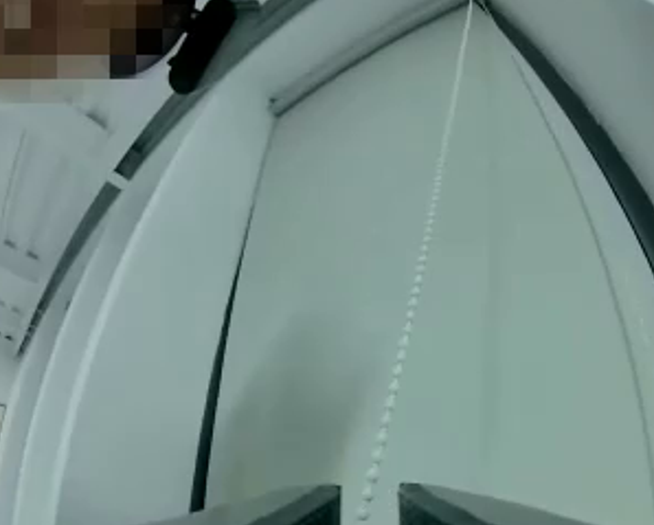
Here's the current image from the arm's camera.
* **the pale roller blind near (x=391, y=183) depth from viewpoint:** 0.611 meters
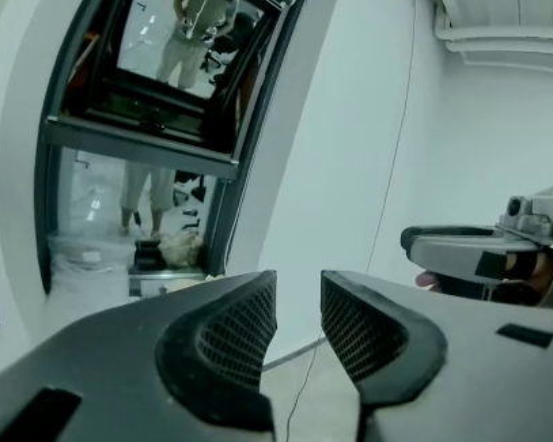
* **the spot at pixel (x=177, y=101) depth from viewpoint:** 1.117 meters
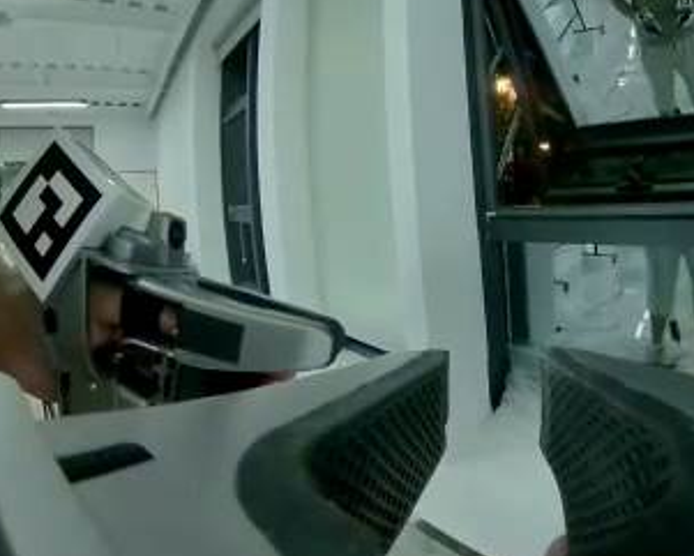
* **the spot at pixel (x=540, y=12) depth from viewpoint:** 0.914 meters
